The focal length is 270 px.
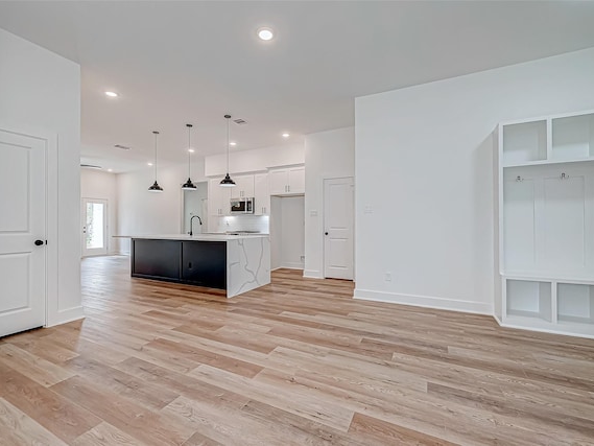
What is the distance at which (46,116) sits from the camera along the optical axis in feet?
9.74

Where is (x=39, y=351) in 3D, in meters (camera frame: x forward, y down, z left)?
(2.38, 1.11, 2.24)

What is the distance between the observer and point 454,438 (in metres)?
1.43

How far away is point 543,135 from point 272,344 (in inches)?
147

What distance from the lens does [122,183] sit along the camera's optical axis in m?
10.2

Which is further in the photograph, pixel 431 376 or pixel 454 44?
pixel 454 44

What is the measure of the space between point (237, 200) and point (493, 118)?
556cm

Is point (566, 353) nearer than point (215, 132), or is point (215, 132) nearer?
point (566, 353)

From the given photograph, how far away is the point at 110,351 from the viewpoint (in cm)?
240

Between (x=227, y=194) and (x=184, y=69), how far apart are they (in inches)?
165

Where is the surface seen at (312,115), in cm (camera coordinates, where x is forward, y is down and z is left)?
(482, -191, -28)

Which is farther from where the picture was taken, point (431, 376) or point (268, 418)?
point (431, 376)

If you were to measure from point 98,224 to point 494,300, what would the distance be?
11.7 meters

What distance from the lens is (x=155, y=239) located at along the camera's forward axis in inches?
206

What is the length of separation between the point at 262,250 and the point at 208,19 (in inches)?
138

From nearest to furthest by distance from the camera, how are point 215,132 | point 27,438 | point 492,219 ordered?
point 27,438, point 492,219, point 215,132

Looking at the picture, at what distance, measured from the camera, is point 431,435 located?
57.2 inches

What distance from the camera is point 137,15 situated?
2476mm

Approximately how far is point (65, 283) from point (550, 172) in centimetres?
565

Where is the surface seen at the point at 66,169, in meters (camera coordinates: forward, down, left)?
(3.13, -0.61, 2.63)

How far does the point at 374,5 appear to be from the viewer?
2389 millimetres

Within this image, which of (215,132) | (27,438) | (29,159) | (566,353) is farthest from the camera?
(215,132)

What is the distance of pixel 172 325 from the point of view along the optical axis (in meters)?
3.02
